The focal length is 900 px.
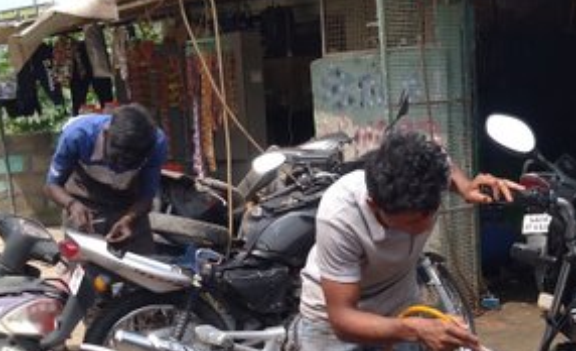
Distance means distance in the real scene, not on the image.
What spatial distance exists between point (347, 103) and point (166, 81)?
4061 mm

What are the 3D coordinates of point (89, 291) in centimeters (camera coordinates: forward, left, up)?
(475, 103, -60)

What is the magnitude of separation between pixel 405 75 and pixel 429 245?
4.15 ft

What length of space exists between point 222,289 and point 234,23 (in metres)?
6.60

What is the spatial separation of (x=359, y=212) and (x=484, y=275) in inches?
188

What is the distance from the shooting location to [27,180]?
11.9m

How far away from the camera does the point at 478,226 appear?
6.72 meters

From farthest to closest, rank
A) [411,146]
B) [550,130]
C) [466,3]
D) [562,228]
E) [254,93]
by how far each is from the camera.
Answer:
[254,93], [550,130], [466,3], [562,228], [411,146]

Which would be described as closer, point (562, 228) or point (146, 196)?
point (562, 228)

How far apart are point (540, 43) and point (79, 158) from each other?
498 cm

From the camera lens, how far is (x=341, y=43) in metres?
8.03

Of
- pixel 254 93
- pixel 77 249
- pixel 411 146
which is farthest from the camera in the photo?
pixel 254 93

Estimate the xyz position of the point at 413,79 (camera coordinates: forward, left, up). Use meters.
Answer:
(6.70, -0.94, 0.72)

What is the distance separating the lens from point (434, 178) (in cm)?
262

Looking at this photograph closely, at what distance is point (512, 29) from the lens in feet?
27.8

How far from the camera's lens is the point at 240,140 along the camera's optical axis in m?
10.8

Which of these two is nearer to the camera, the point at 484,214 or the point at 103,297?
the point at 103,297

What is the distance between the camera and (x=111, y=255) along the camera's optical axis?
15.3ft

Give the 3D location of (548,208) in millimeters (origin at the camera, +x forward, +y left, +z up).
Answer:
(3368, -975, -123)

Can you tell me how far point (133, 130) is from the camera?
4965mm

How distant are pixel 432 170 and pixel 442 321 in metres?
0.43

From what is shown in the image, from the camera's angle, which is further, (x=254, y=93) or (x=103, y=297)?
(x=254, y=93)

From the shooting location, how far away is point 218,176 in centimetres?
1063
